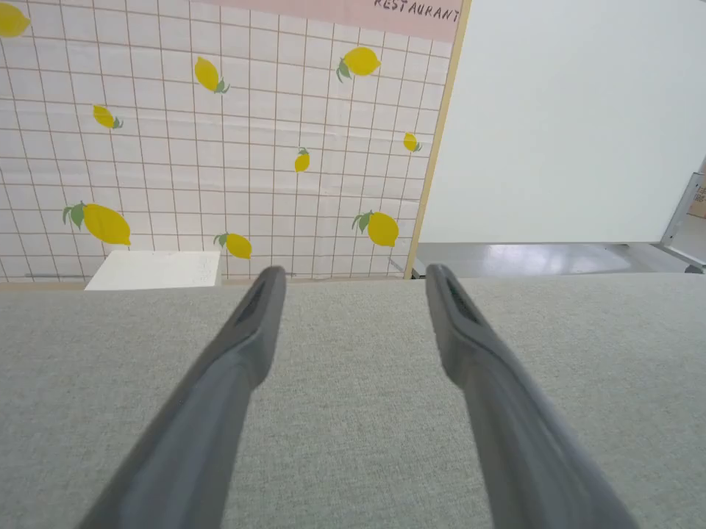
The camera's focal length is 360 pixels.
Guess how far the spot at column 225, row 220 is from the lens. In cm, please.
That's 77.2 cm.
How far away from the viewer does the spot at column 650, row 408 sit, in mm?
Looks like 242 mm.
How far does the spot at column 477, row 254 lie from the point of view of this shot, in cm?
It's roughly 127.3 cm from the lens.
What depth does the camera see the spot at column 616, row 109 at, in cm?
It's roughly 110.7 cm from the lens.
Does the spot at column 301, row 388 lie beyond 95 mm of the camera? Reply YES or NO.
YES.
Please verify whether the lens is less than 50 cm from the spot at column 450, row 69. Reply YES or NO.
NO.
